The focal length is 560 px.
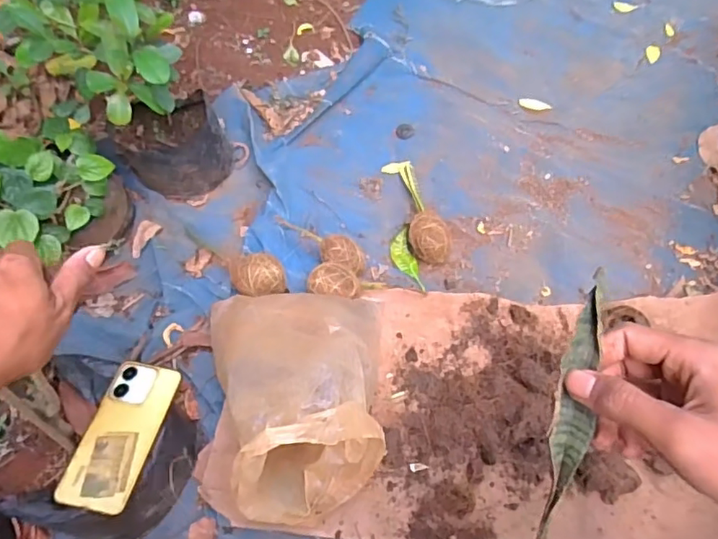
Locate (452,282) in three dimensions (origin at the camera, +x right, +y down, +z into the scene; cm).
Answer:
(15.5, 2.2, 93.5)

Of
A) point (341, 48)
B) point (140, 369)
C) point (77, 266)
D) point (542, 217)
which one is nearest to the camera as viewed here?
point (77, 266)

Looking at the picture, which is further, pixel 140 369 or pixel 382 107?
pixel 382 107

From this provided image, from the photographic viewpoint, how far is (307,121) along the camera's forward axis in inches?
40.79

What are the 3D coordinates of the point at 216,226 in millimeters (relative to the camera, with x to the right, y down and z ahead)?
(-239, -73, 942)

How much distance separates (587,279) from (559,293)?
5.7 cm

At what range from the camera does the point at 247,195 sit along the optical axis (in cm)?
97.9

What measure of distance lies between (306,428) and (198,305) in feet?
1.265

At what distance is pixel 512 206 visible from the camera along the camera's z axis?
3.324 feet

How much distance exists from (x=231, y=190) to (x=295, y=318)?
345 mm

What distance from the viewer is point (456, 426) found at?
0.779 meters

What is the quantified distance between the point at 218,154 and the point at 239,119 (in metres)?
0.111

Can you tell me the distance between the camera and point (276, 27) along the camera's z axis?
1127mm

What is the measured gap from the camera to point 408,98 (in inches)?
43.05

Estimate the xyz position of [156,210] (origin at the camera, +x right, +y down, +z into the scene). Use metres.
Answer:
(-0.342, -0.100, 0.946)

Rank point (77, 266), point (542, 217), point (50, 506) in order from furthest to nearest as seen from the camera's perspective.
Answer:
point (542, 217)
point (50, 506)
point (77, 266)

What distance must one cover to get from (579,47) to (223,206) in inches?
32.04

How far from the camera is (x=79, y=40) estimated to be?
796mm

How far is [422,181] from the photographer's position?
1.032 m

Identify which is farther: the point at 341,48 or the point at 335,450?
the point at 341,48

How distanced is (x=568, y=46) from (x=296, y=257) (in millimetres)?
763

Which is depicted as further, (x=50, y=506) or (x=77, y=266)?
(x=50, y=506)

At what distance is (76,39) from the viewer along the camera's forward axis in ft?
2.626
